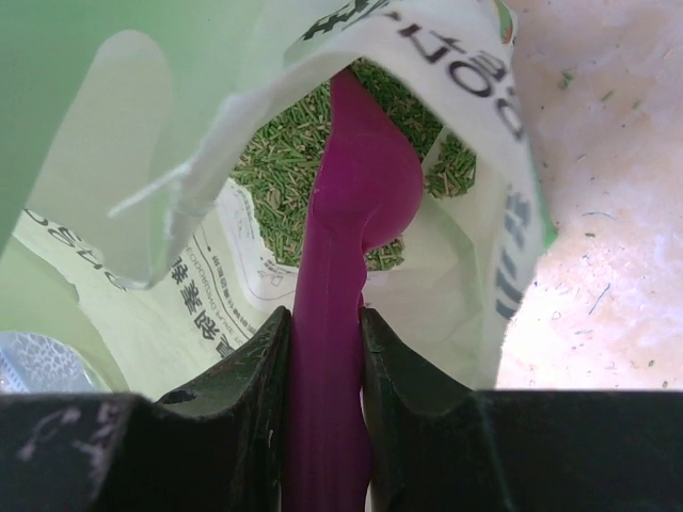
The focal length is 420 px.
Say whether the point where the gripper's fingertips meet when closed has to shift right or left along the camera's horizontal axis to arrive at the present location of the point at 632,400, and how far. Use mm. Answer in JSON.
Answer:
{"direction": "right", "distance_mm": 28}

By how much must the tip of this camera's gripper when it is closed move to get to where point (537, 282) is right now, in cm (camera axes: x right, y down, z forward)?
(13.8, -0.5, 13.6)

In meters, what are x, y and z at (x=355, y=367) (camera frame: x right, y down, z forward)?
(0.004, 0.029, 0.113)

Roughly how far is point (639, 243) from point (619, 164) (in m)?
0.050

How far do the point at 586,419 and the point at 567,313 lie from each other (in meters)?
0.282

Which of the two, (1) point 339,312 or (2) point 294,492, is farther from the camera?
(1) point 339,312

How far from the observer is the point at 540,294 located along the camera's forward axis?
286mm

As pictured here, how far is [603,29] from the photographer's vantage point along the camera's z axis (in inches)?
9.09

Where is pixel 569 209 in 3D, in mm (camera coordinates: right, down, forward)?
(145, -32, 264)

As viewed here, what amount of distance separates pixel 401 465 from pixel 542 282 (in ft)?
0.833

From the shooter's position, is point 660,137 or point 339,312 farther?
point 660,137

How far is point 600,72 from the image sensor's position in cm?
23.7

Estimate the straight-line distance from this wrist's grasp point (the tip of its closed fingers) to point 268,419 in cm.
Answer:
7.0

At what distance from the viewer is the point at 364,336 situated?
11.8 centimetres

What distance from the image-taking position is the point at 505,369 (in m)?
0.313

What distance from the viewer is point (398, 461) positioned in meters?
0.066

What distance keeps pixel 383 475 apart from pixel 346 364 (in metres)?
0.035

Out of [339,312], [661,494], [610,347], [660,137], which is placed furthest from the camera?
[610,347]

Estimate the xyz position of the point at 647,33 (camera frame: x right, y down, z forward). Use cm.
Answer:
(16.5, -12.2, 22.3)

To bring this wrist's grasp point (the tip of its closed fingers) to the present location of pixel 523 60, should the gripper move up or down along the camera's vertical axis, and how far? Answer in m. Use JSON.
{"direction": "up", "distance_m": 0.142}

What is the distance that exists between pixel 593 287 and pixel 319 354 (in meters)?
0.230

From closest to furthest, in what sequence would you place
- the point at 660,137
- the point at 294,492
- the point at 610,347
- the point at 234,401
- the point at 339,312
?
the point at 234,401, the point at 294,492, the point at 339,312, the point at 660,137, the point at 610,347

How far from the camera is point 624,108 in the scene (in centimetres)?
23.6

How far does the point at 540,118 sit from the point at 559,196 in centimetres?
5.0

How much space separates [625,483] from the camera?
30 millimetres

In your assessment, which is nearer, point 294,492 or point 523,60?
point 294,492

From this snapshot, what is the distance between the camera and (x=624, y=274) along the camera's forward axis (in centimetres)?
25.9
